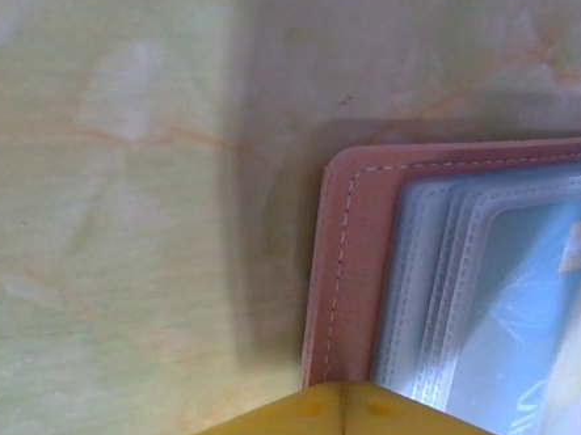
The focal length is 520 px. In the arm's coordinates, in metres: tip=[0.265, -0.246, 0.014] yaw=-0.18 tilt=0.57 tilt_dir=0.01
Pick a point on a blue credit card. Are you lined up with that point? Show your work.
Blue credit card: at (509, 308)
Where the gripper would land: (344, 376)
Error right in the picture ≈ 0.029 m
Error up in the picture ≈ 0.011 m
Picture right, in the arm's axes = (cos(yaw), sin(yaw)) = (cos(-0.18), sin(-0.18)) = (0.984, -0.179)
Picture up, in the arm's axes = (-sin(yaw), cos(yaw)) = (0.179, 0.984)
Move = error right × picture right + error up × picture up = 0.029 × (0.984, -0.179) + 0.011 × (0.179, 0.984) = (0.031, 0.006) m
Goal = tip + move = (0.265, -0.246) + (0.031, 0.006) = (0.296, -0.240) m
Distance to move = √(0.031² + 0.006²) = 0.032 m
Lined up (within 0.02 m)? 0.032 ≥ 0.02, so no
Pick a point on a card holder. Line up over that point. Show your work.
Card holder: at (341, 256)
Where the gripper would land: (344, 376)
Error right in the picture ≈ -0.003 m
Error up in the picture ≈ 0.027 m
Picture right, in the arm's axes = (cos(yaw), sin(yaw)) = (cos(-0.18), sin(-0.18)) = (0.984, -0.179)
Picture up, in the arm's axes = (-sin(yaw), cos(yaw)) = (0.179, 0.984)
Move = error right × picture right + error up × picture up = -0.003 × (0.984, -0.179) + 0.027 × (0.179, 0.984) = (0.002, 0.027) m
Goal = tip + move = (0.265, -0.246) + (0.002, 0.027) = (0.267, -0.219) m
Distance to move = √(0.002² + 0.027²) = 0.027 m
Lined up to begin with (within 0.02 m)? 0.027 ≥ 0.02, so no
